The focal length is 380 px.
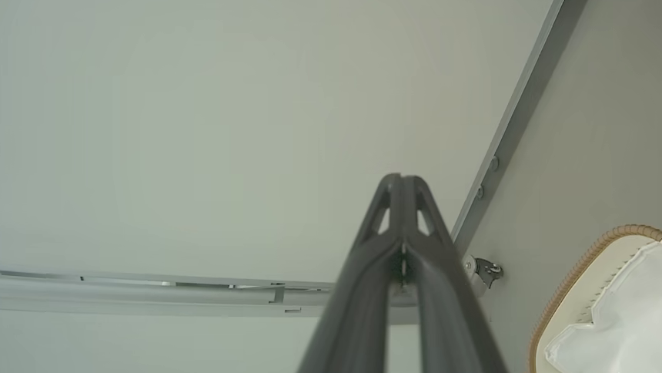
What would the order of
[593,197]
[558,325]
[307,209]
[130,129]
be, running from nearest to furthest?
[558,325]
[593,197]
[130,129]
[307,209]

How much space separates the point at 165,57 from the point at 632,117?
0.758 metres

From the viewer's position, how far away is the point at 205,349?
0.804m

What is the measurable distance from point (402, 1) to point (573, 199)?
1.497 feet

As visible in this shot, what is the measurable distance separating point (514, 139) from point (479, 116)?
13.9 cm

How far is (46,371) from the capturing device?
733mm

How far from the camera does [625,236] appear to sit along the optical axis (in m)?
0.353

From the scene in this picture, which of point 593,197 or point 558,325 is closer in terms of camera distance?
point 558,325

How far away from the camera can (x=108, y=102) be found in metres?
0.708

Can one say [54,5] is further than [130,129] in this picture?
No

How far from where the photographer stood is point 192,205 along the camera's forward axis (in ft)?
2.810

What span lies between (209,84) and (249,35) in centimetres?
11.8

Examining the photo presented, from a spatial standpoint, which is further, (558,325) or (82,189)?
(82,189)

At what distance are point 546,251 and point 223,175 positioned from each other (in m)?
0.654

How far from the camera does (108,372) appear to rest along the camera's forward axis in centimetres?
74.9

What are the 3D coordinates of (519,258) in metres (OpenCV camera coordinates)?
(0.394, 0.153, 0.754)

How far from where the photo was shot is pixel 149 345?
79.2 cm

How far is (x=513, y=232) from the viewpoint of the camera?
0.783 meters

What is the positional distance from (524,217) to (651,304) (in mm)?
353

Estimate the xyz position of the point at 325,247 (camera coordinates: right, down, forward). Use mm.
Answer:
(-9, 148, 948)

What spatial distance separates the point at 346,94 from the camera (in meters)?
0.706

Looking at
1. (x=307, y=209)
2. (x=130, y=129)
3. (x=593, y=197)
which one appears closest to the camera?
(x=593, y=197)

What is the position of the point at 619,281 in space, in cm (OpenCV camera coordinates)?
(34.1, 11.6, 40.8)
